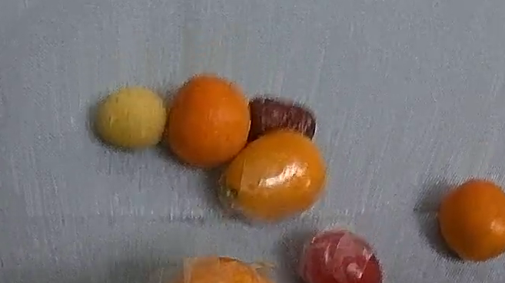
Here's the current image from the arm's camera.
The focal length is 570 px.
**If the picture were reflected across its vertical centre line, is the orange fruit @ (480,220) then to the right or left of the small yellow fruit @ (129,120)?
[A] right
[B] left**
B

**If the robot exchanged the positions of the orange fruit @ (480,220) and the red fruit @ (339,264), would the red fruit @ (339,264) appear on the left or right of the orange fruit @ (480,220)?
[A] left
[B] right**
B

**Does the left half of the photo contain less or more of the small yellow fruit @ (129,120) than the right half?
[A] less
[B] more**
B

